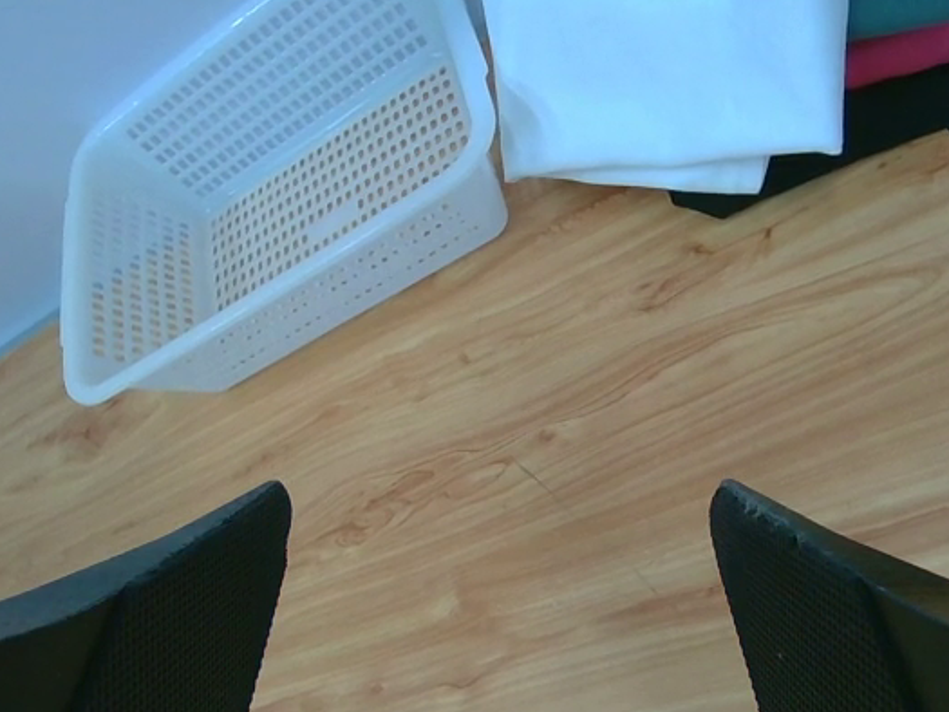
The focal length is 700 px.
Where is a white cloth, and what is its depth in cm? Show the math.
Location: (666, 80)
Endpoints: (497, 84), (843, 84)
Size in the image = 843 − 497 = 346 px
Actual size ≈ 18.0 cm
Depth = focal length × actual size ÷ size in the image = 700 × 18.0 ÷ 346 = 36.4 cm
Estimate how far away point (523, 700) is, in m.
0.37
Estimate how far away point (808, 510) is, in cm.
34.0
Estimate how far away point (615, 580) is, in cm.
37.2
